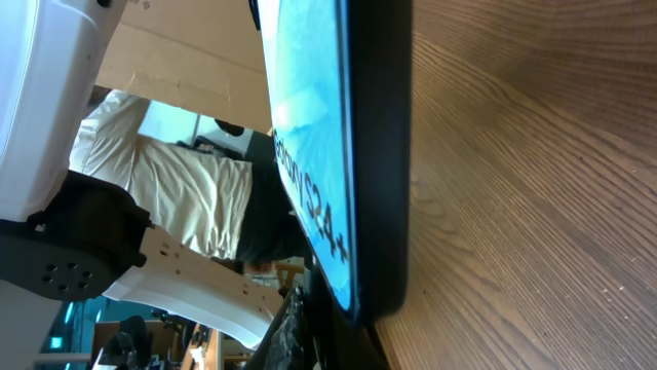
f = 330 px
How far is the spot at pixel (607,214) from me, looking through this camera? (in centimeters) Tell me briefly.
From where the picture was taken, the spot at pixel (607,214) is about 25.7 cm away.

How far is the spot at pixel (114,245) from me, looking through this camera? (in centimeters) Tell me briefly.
From where the picture was taken, the spot at pixel (114,245) is about 35.7 cm away.

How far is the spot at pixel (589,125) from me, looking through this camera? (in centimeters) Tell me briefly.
From where the picture was taken, the spot at pixel (589,125) is about 28.1 cm away.

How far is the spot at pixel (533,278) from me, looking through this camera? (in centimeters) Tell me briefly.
From where the picture was taken, the spot at pixel (533,278) is about 29.7 cm away.

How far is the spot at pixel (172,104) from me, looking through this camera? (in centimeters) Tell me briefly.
From where the picture was taken, the spot at pixel (172,104) is about 74.0 cm away.

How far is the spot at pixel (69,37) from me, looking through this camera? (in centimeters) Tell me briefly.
From where the picture was taken, the spot at pixel (69,37) is about 26.7 cm away.

